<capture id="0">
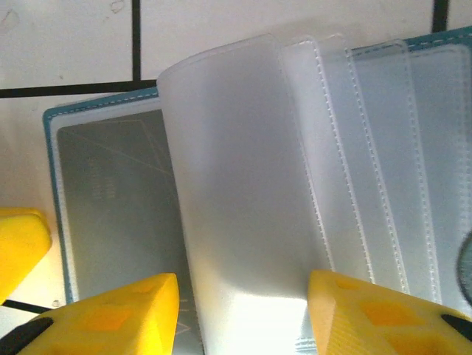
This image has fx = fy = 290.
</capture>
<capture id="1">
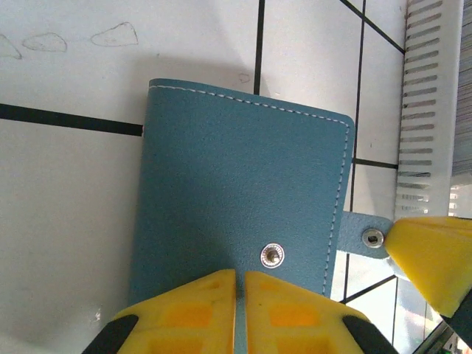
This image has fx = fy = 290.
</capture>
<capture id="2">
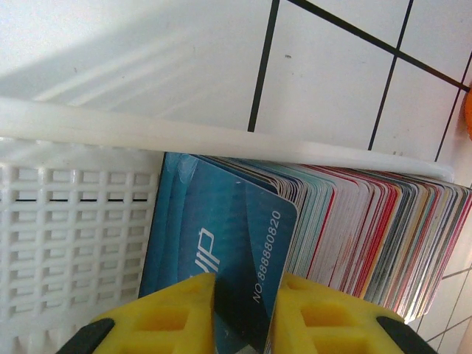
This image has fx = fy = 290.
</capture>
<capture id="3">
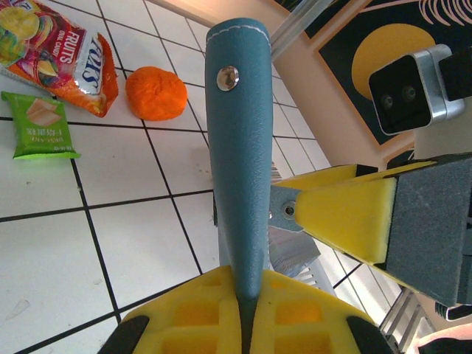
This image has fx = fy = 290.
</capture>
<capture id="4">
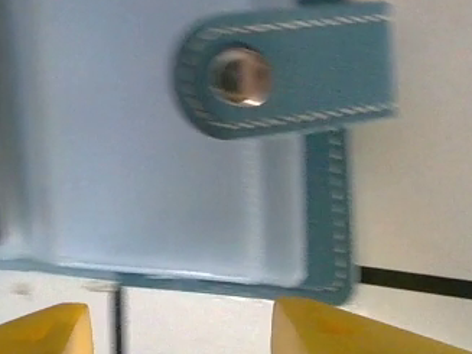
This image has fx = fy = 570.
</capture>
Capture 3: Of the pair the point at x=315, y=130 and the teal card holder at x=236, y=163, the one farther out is the point at x=315, y=130.
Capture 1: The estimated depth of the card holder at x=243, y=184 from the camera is 9.3 cm.
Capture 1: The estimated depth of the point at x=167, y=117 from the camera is 8.7 cm.
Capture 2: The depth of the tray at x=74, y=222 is 10.7 cm.
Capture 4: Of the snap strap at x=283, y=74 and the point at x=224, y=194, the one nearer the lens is the snap strap at x=283, y=74.
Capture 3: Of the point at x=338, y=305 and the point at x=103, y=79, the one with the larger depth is the point at x=103, y=79.
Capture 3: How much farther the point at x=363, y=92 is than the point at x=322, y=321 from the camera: 66.0 cm.
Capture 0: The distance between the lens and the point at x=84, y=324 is 6.7 cm.
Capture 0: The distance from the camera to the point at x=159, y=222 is 10.9 cm.
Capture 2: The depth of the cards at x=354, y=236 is 11.1 cm.
